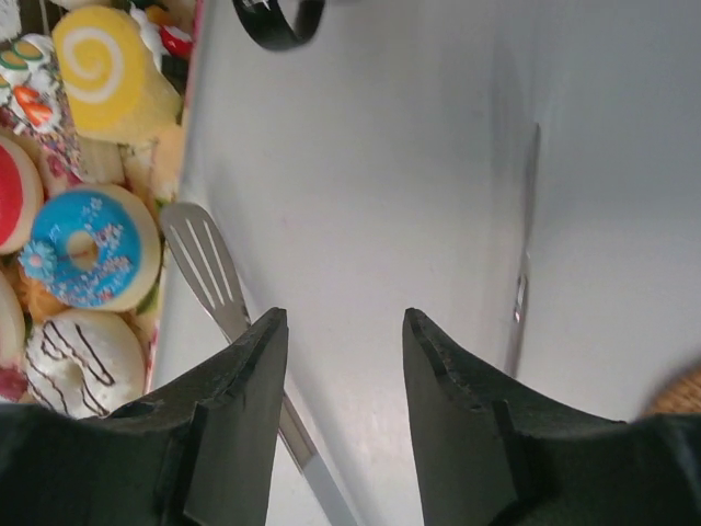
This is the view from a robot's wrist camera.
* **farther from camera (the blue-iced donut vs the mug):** blue-iced donut
